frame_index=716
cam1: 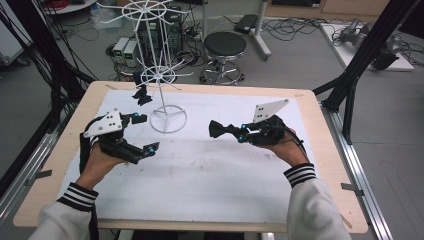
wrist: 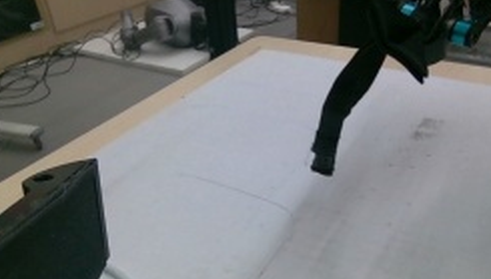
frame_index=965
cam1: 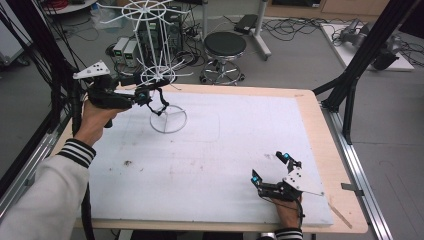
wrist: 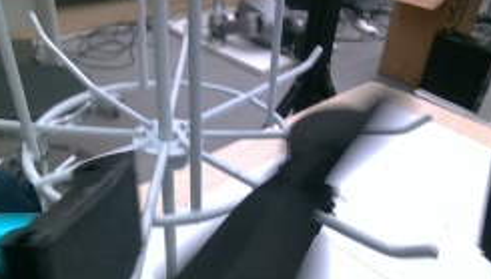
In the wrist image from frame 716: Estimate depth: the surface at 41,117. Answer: About 2.022 m.
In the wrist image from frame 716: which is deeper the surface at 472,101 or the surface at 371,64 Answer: The surface at 472,101.
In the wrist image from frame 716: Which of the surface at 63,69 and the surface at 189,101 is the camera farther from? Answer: The surface at 63,69.
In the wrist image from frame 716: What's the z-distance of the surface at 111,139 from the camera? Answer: About 0.514 m.
